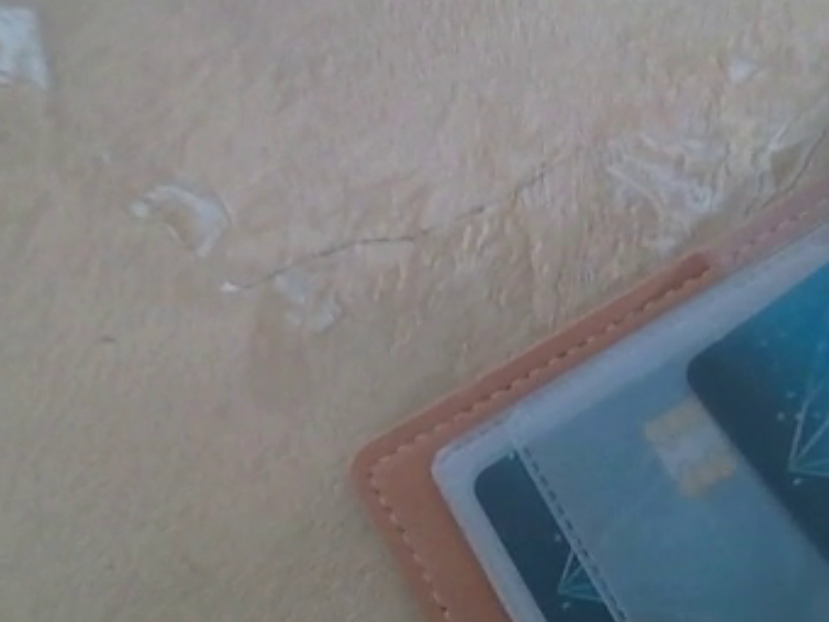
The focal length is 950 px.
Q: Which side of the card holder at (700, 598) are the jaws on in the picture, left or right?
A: Left.
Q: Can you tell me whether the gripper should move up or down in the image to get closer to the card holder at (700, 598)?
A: Down.
